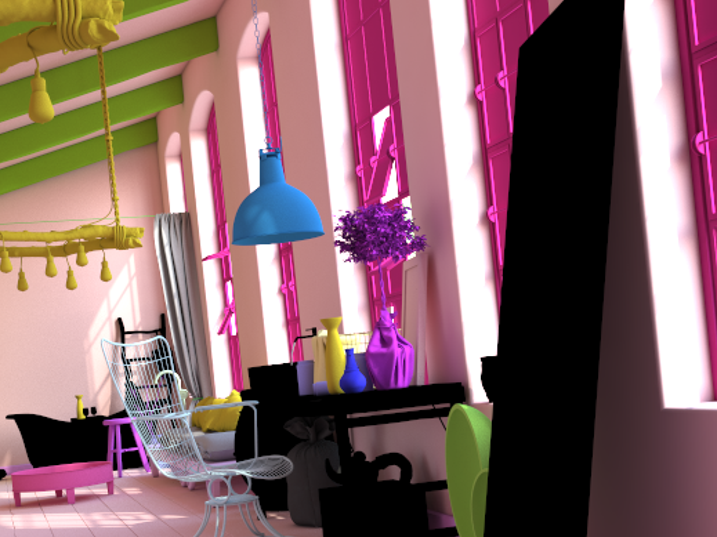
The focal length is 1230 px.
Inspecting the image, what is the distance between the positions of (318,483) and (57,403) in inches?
312

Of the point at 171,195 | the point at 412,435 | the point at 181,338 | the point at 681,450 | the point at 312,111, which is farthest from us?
the point at 171,195

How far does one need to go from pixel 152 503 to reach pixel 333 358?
389cm

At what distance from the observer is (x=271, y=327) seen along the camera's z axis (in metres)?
10.3

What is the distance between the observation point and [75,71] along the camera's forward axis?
34.9ft

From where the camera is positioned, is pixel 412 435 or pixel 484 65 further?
pixel 412 435

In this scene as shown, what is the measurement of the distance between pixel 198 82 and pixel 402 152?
17.2 ft

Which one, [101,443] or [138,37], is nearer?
[138,37]

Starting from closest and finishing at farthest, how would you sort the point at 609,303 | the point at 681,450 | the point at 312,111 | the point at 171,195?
1. the point at 681,450
2. the point at 609,303
3. the point at 312,111
4. the point at 171,195

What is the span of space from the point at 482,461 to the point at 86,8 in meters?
2.51

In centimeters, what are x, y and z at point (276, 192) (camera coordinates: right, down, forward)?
(-45, -41, 675)

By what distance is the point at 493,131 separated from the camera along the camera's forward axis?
609 cm

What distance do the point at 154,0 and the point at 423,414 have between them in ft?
13.9

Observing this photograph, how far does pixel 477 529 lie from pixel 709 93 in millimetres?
2078

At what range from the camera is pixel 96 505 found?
31.7ft

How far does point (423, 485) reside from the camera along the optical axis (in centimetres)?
592

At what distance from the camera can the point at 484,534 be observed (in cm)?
505

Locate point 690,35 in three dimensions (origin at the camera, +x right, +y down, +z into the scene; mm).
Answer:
(1140, -801, 4455)

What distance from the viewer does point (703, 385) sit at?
4423 millimetres

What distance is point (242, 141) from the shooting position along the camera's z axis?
34.2 ft

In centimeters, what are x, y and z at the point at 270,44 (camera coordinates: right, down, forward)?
(-73, -182, 1016)

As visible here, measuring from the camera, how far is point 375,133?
782 centimetres

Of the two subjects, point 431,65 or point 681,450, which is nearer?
point 681,450
